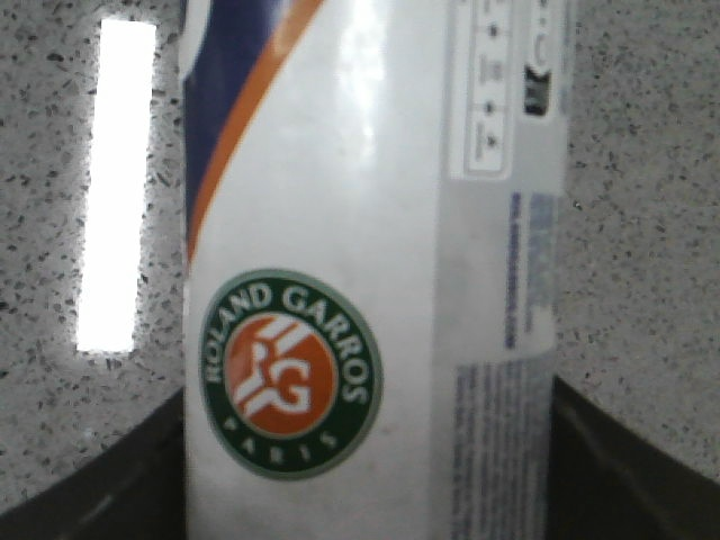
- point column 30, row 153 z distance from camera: 5.9 in
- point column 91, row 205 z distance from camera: 6.0 in
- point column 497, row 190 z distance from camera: 2.9 in
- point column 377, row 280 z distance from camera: 2.8 in
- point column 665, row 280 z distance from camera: 7.6 in
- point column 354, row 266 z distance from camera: 2.8 in
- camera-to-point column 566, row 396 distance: 3.6 in
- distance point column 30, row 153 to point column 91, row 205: 0.8 in
